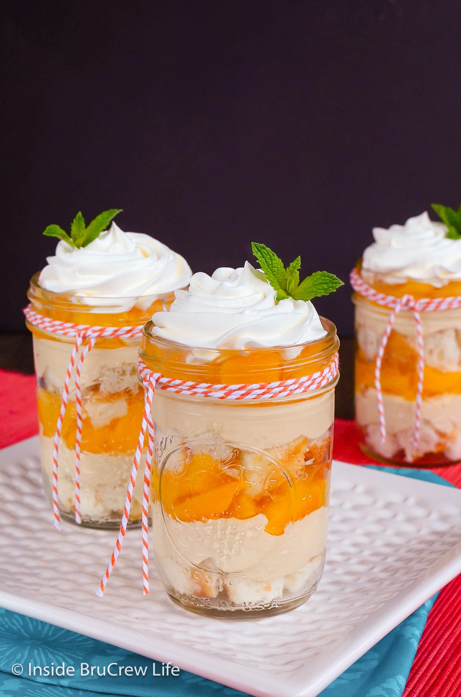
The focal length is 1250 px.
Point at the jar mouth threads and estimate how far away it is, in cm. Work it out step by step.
Position in the image: (237, 359)
Edges: (143, 360), (330, 359)
Apparent size = sqrt((330 - 143)**2 + (360 - 359)**2) = 187 px
True size ~ 8.0 cm
Distance = focal length * true size / apparent size = 1250 * 8.0 / 187 = 53.5 cm
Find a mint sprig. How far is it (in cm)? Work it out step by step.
Position in the image: (292, 276)
Edges: (253, 253), (332, 292)
Apparent size = sqrt((332 - 253)**2 + (292 - 253)**2) = 88 px
True size ~ 3.9 cm
Distance = focal length * true size / apparent size = 1250 * 3.9 / 88 = 55.4 cm
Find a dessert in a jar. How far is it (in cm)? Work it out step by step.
Position in the image: (242, 437)
Edges: (234, 615), (254, 245)
Apparent size = sqrt((254 - 234)**2 + (615 - 245)**2) = 371 px
True size ~ 16.1 cm
Distance = focal length * true size / apparent size = 1250 * 16.1 / 371 = 54.2 cm
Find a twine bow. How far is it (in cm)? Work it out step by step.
Position in the image: (194, 391)
Edges: (96, 592), (337, 353)
Apparent size = sqrt((337 - 96)**2 + (592 - 353)**2) = 339 px
True size ~ 14.5 cm
Distance = focal length * true size / apparent size = 1250 * 14.5 / 339 = 53.5 cm
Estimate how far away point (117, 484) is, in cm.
65.2
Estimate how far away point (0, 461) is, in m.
0.74
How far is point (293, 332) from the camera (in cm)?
53.7
